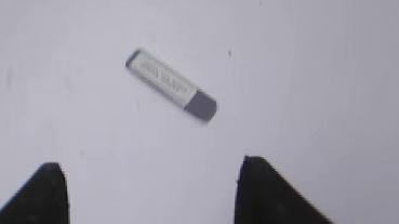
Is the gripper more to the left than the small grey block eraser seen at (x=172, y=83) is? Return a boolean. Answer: true
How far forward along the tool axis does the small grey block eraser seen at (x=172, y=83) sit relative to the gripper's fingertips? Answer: 0.204 metres
